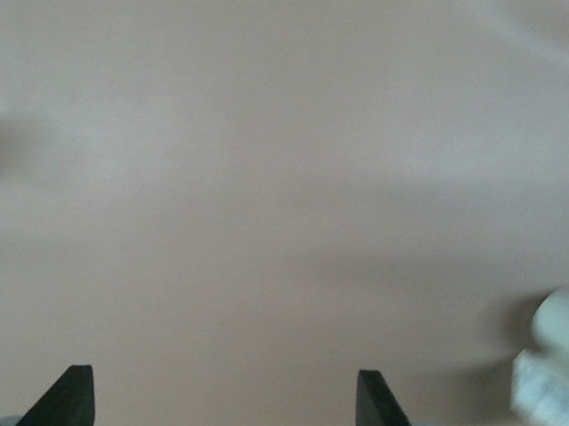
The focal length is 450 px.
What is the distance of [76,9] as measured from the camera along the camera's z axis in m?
0.497

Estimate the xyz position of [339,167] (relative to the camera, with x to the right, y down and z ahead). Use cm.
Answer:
(6.5, -5.4, 54.3)

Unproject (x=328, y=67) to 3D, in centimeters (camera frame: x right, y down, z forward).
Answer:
(5.0, -16.9, 52.9)

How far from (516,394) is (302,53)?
1.655 feet

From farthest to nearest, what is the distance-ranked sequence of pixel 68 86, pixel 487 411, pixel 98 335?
pixel 487 411, pixel 98 335, pixel 68 86

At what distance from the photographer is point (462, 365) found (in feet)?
1.916

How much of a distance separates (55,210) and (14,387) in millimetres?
238

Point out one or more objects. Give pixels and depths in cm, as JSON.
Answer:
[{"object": "milk", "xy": [568, 406], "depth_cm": 53.5}]

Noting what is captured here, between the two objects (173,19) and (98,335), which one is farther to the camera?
(98,335)

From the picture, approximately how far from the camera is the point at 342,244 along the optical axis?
0.553 meters

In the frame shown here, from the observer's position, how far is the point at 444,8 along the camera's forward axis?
533mm

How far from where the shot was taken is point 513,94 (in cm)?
55.0

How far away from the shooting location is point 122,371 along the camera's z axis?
0.550m

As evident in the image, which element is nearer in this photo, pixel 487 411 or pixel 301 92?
pixel 301 92

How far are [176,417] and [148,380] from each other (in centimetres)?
6.2

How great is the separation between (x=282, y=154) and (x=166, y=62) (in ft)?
0.558

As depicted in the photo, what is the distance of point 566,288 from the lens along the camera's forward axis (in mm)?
582

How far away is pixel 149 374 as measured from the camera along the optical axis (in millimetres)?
553
